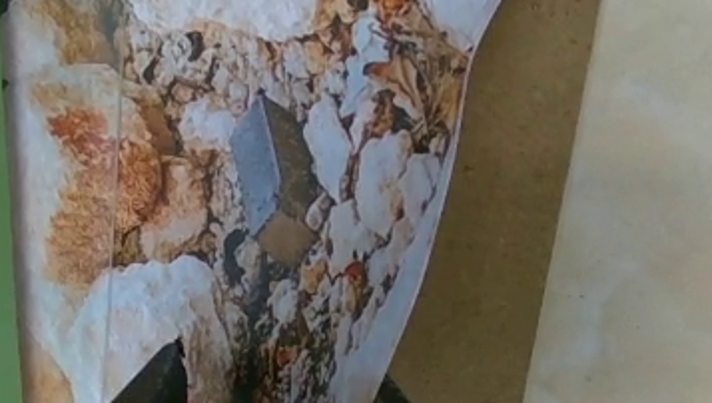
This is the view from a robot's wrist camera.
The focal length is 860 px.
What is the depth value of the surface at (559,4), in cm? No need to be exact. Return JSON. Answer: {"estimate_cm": 13}
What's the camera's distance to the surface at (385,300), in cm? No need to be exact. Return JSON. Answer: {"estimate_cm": 13}
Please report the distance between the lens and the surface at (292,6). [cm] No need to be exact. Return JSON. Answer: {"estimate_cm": 13}
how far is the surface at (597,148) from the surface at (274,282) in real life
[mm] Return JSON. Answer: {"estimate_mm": 53}
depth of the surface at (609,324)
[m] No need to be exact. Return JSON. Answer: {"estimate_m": 0.14}
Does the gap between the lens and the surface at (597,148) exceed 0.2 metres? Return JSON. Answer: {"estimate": false}
